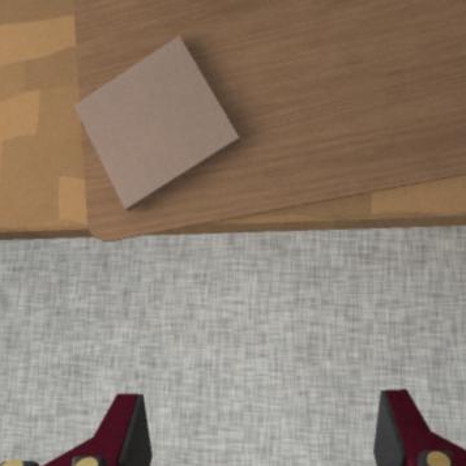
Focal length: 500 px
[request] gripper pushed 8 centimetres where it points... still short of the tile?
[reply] Yes.
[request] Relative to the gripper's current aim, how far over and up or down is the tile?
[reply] Correction is 5.4 centimetres to the left and 3.8 centimetres up.
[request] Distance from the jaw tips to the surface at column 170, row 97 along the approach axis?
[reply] 17.4 centimetres.
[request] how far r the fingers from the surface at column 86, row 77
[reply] Roughly 23.1 centimetres.
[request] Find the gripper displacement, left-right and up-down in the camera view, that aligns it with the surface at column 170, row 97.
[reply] 4.7 centimetres to the left and 5.1 centimetres up in the gripper's frame.
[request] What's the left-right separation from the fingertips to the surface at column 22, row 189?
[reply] Approximately 13.4 centimetres to the left.
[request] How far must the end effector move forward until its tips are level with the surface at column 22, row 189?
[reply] I'd say 17.2 centimetres.
